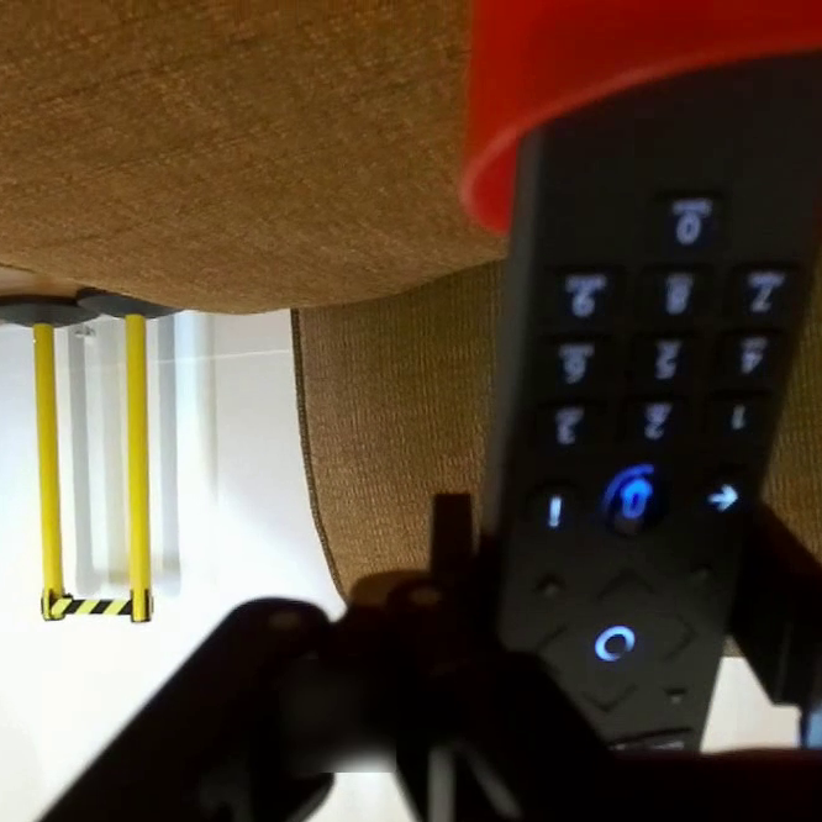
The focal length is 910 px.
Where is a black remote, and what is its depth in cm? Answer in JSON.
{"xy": [678, 180], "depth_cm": 12.0}
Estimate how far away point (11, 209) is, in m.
0.35
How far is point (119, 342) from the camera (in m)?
2.91
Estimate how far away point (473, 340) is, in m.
0.54
